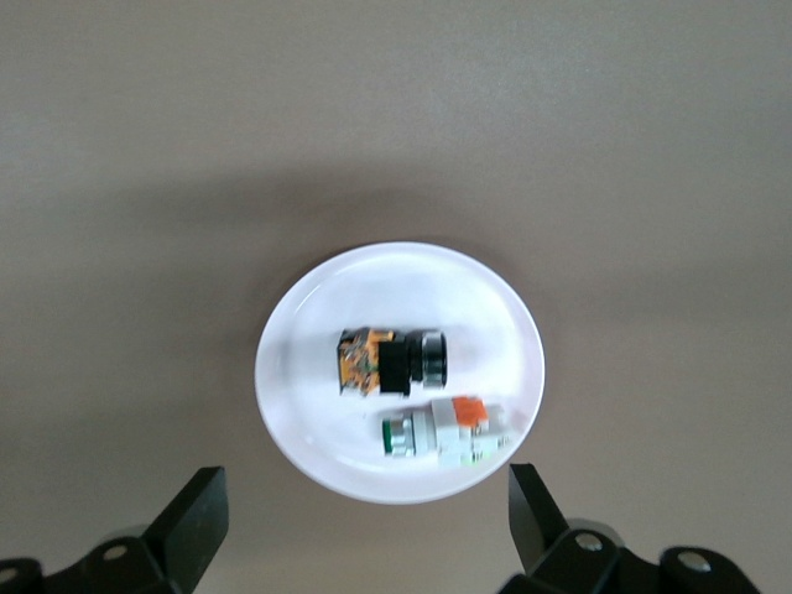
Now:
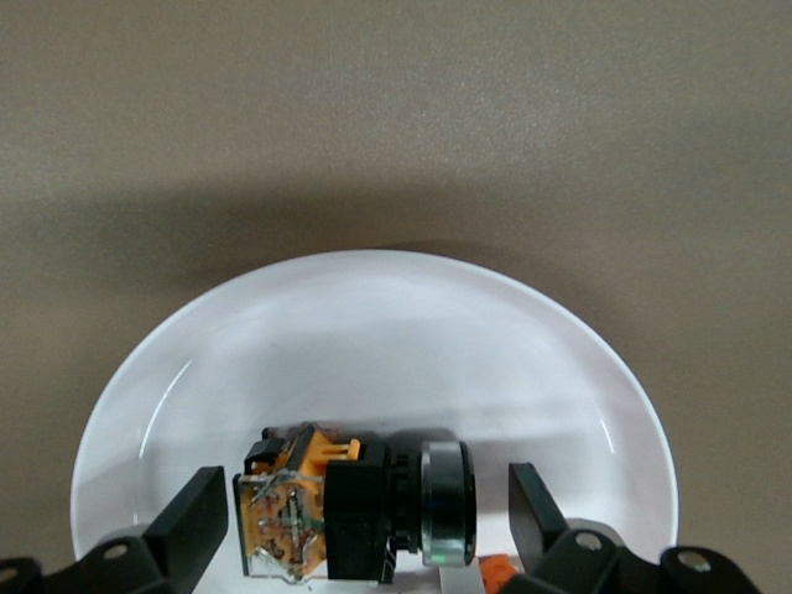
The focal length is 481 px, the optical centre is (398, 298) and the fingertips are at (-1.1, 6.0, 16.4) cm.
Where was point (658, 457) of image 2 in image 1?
[535, 340]
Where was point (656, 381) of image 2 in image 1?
[538, 304]
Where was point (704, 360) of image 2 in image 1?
[561, 293]
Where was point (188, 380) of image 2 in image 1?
[308, 305]
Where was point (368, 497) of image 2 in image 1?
[398, 354]
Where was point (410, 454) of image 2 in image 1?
[416, 338]
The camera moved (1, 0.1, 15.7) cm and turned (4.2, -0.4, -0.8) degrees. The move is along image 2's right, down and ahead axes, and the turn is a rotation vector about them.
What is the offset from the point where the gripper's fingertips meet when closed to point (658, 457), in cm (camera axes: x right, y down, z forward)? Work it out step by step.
In image 1: (535, 340)
Lens distortion: small
Corrected for the turn = (535, 340) rotated by (-4.2, 0.4, 0.8) degrees = (539, 378)
Shift in x = 539 - 658 = -119 px
Pixels from centre = 539 - 398 = 141 px
Depth = (focal length * move right - pixels from centre * move ahead) / shift = (481 * 1 - 141 * 15.7) / (-119) = (481 - 2213.7) / (-119) = -1732.7 / (-119) = 14.6 cm
Right of the camera = (x - centre x) * depth / focal length = (658 - 398) * 14.6 / 481 = 7.9 cm
Down from the camera = (y - centre y) * depth / focal length = (457 - 298) * 14.6 / 481 = 4.8 cm
From the fingertips = (right, down, depth) - fingertips = (7.9, 4.8, 14.6) - (-1.1, 6.0, 16.4) = (9.0, -1.2, -1.8) cm
Is that point where the fingertips would close? no
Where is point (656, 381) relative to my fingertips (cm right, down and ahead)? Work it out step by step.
In image 1: (538, 304)
Lens distortion: small
Corrected for the turn = (538, 304) rotated by (-4.2, 0.4, 0.8) degrees = (542, 341)
Shift in x = 542 - 656 = -114 px
Pixels from centre = 542 - 398 = 144 px
Depth = (focal length * move right - pixels from centre * move ahead) / shift = (481 * 1 - 144 * 15.7) / (-114) = (481 - 2260.8) / (-114) = -1779.8 / (-114) = 15.6 cm
Right of the camera = (x - centre x) * depth / focal length = (656 - 398) * 15.6 / 481 = 8.4 cm
Down from the camera = (y - centre y) * depth / focal length = (381 - 298) * 15.6 / 481 = 2.7 cm
From the fingertips = (right, down, depth) - fingertips = (8.4, 2.7, 15.6) - (-1.1, 6.0, 16.4) = (9.5, -3.3, -0.8) cm
Is that point where the fingertips would close? no
